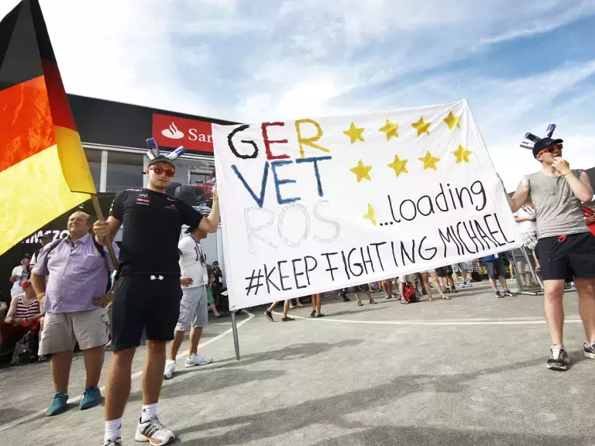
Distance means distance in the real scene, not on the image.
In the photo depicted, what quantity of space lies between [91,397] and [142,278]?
1926mm

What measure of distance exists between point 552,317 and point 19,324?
9.21 m

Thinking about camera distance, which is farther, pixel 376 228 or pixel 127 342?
pixel 376 228

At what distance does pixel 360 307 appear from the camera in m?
9.68

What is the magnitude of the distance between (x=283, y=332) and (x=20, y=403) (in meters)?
3.72

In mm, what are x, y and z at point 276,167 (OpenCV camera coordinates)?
(-206, -588, 3430)

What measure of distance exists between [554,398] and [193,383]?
10.9 ft

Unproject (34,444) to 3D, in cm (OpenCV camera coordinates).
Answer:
(-200, 170, 265)

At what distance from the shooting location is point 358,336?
4983mm

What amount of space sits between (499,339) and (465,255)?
130 cm

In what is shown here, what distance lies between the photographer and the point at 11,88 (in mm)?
3224

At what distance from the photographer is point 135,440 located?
8.02 feet

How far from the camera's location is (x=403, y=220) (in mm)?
3290

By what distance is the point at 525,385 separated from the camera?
7.54 feet

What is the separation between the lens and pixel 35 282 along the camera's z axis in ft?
12.8

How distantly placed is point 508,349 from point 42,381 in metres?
6.35

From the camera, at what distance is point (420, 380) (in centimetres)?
273

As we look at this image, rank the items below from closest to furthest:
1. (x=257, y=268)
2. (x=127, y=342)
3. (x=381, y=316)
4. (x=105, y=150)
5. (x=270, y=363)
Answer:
(x=127, y=342) < (x=257, y=268) < (x=270, y=363) < (x=381, y=316) < (x=105, y=150)

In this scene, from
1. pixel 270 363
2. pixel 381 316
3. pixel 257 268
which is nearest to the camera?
pixel 257 268

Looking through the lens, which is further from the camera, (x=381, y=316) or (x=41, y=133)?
(x=381, y=316)

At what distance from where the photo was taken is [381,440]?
190 centimetres

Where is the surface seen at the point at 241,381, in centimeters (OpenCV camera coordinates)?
(-58, 168, 350)

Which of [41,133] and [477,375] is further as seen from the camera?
[41,133]
